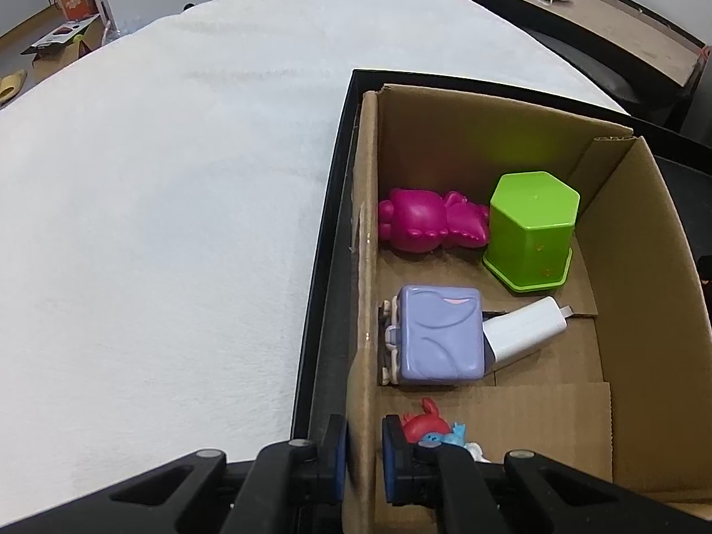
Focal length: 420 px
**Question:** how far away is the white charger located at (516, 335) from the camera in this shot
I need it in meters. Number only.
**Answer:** 0.198

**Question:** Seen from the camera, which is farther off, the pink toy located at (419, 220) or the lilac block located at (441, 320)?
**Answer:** pink toy

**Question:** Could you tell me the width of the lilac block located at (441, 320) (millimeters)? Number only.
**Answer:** 39

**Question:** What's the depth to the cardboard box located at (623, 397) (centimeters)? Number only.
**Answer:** 20.3

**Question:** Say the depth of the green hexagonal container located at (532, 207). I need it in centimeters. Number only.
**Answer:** 20.2

